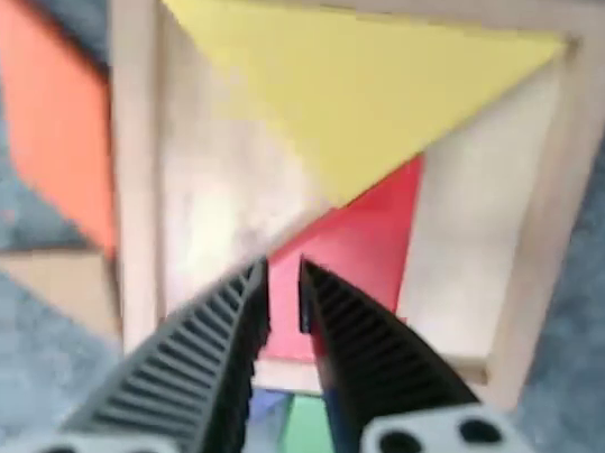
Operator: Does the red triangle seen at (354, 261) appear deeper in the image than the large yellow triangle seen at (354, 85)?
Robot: yep
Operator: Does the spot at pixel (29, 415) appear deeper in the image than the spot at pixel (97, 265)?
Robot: yep
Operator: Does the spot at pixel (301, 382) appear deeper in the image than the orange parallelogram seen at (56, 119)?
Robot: yep
